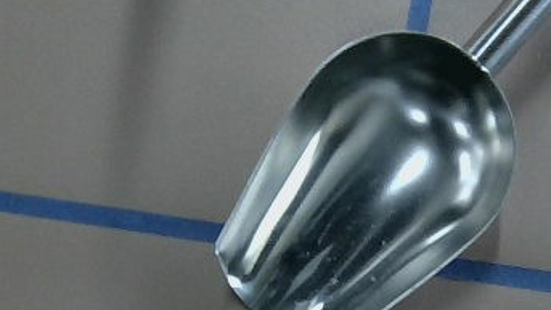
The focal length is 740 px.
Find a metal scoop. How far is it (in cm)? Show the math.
Position in the image: (386, 169)
Endpoints: (382, 35), (512, 165)
Apparent span = √((512 − 382)² + (165 − 35)²) = 184 px
Actual span ≈ 7.6 cm
Depth = focal length × actual span ÷ apparent span = 740 × 7.6 ÷ 184 = 30.6 cm
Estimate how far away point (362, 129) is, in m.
0.322
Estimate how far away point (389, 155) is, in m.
0.321
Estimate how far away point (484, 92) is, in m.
0.302
